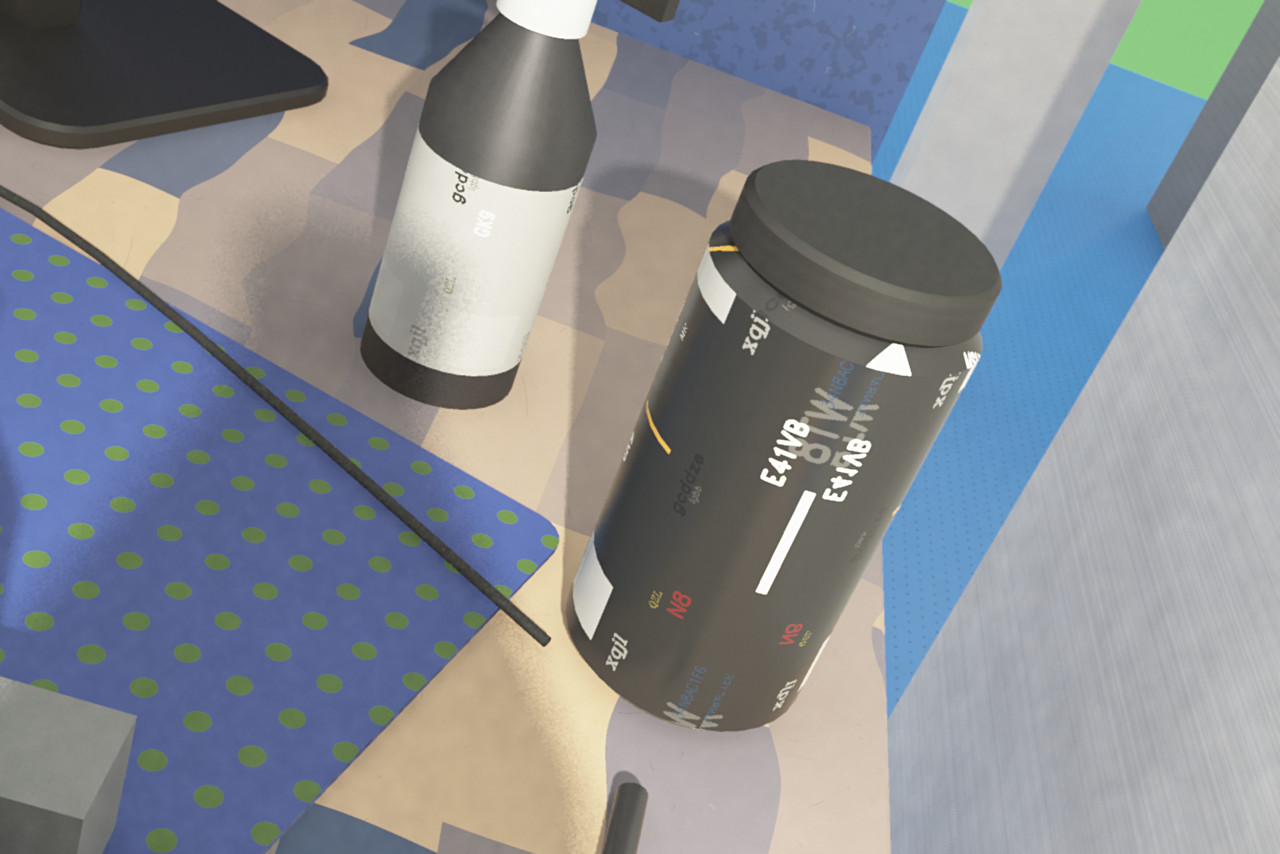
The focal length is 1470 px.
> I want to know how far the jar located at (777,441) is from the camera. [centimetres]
36.5 cm
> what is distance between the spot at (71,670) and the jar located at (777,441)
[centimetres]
18.5 cm
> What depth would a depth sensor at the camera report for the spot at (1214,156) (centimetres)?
316.7 cm
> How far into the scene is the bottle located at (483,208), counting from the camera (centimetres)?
47.5 cm
